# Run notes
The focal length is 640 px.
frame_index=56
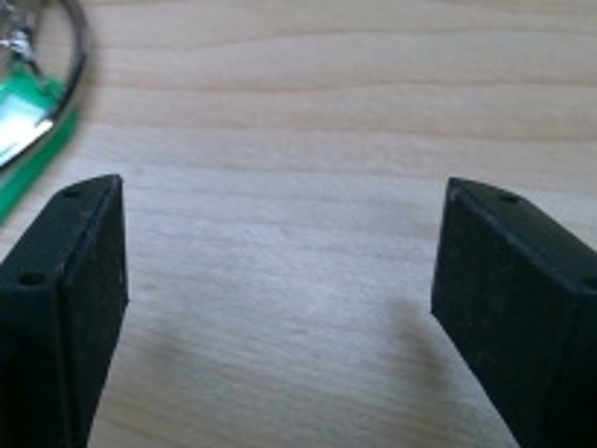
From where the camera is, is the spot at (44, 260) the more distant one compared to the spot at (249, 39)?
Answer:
Nope
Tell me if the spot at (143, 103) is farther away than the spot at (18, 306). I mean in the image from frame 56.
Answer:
Yep
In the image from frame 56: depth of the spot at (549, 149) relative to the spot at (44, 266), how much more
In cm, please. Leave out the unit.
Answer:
6.9
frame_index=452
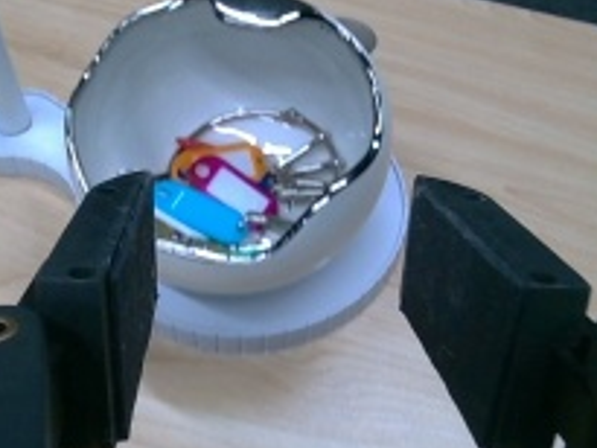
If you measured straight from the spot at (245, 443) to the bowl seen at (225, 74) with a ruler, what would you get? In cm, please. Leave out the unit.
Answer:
17.9
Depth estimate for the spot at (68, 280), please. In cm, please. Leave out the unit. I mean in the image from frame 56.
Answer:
6.8
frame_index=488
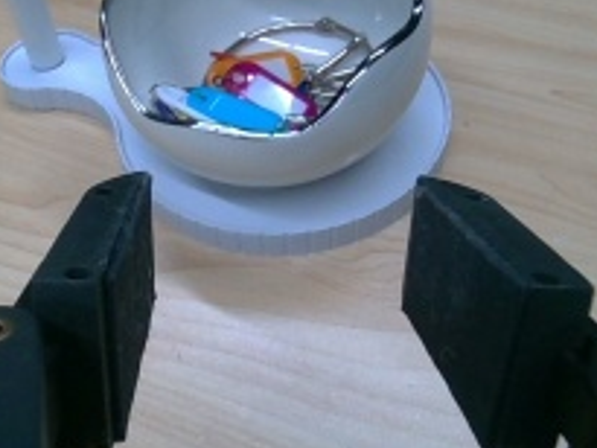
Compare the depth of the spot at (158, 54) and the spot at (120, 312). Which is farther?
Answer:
spot at (158, 54)
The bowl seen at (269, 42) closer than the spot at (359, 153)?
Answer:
Nope
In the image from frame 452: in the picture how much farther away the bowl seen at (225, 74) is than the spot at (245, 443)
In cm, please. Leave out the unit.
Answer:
5.8
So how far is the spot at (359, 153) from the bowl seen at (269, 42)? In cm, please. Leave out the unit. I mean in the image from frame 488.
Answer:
10.2
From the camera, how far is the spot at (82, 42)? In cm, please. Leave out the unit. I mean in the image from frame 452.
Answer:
42.3
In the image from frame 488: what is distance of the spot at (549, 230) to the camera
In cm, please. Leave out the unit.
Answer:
28.7
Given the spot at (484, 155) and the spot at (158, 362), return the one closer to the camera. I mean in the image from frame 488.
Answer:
spot at (158, 362)
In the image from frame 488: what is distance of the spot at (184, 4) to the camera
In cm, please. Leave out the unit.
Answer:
30.2
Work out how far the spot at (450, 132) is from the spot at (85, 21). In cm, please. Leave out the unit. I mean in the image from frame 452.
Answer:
26.4
